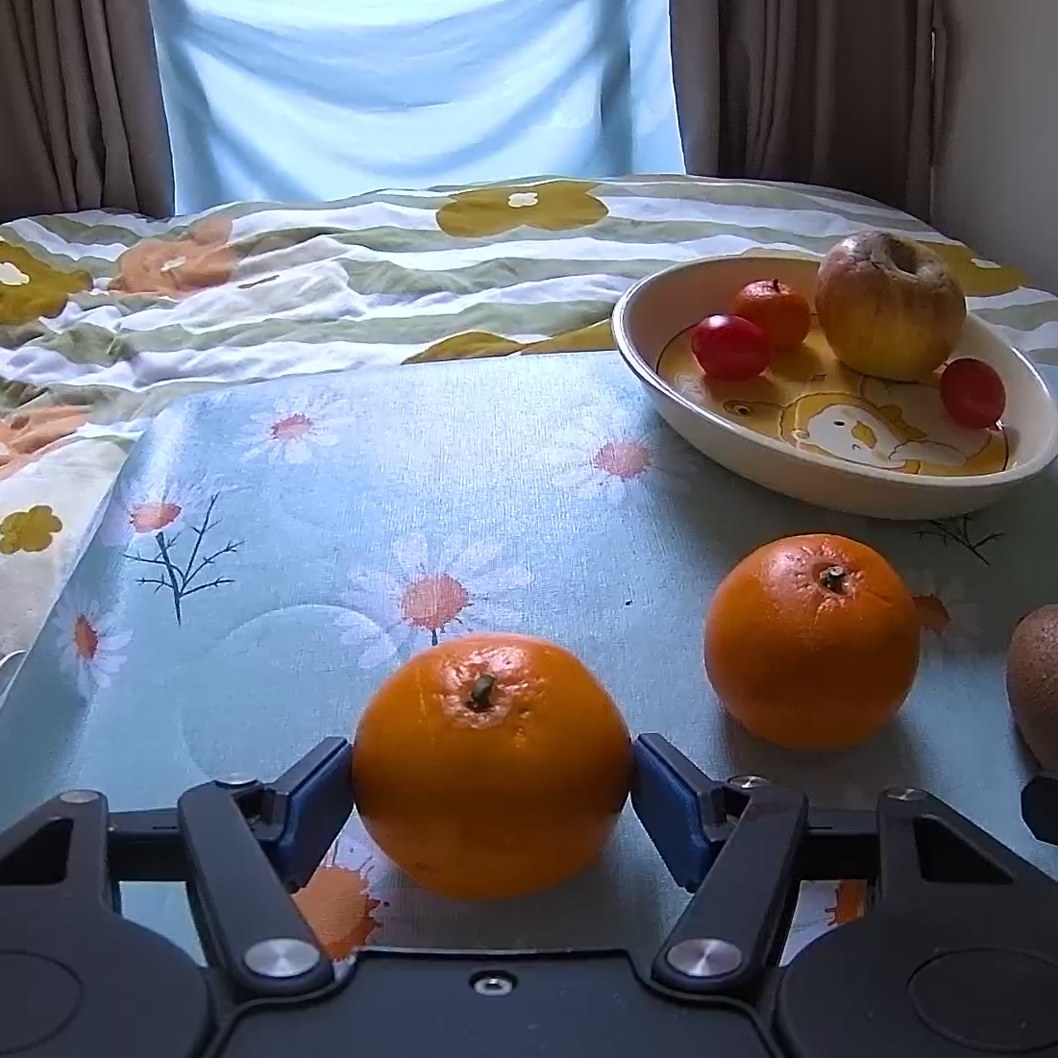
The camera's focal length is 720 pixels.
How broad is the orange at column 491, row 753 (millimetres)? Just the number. 54
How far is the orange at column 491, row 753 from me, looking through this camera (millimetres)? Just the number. 125
